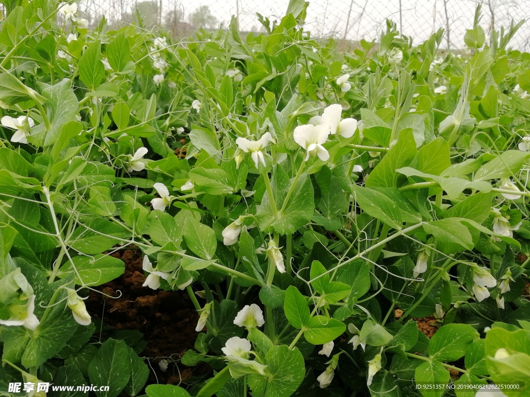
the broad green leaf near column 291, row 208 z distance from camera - 41.7 centimetres
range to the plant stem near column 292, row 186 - 39.5 centimetres
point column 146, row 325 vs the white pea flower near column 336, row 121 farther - Point column 146, row 325
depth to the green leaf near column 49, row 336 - 38.3 centimetres
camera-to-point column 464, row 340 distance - 40.1 centimetres
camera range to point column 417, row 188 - 39.9 centimetres
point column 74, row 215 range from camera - 45.0 centimetres
